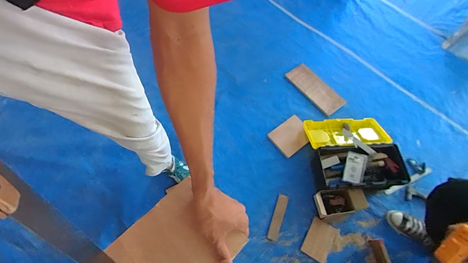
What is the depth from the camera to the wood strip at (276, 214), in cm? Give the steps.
Edge pixels: (283, 194), (271, 241)
Physical size parallel to the image plane ≈ 23.2 cm
Size in the image = √((283 − 271)² + (241 − 194)²) = 49 px
Focal length ≈ 230 px
Distance = focal length × physical size ÷ size in the image = 230 × 23.2 ÷ 49 = 108.9 cm
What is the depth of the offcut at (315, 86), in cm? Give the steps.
Edge pixels: (292, 69), (337, 110)
Physical size parallel to the image plane ≈ 37.7 cm
Size in the image = √((337 − 292)² + (110 − 69)²) = 61 px
Distance = focal length × physical size ÷ size in the image = 230 × 37.7 ÷ 61 = 142.1 cm
